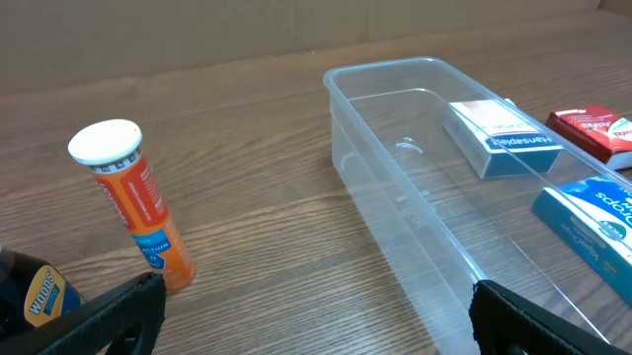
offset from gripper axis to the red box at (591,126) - 31.4 centimeters right; 3.4 centimeters down
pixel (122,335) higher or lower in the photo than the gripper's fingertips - lower
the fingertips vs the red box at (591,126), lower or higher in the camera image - lower
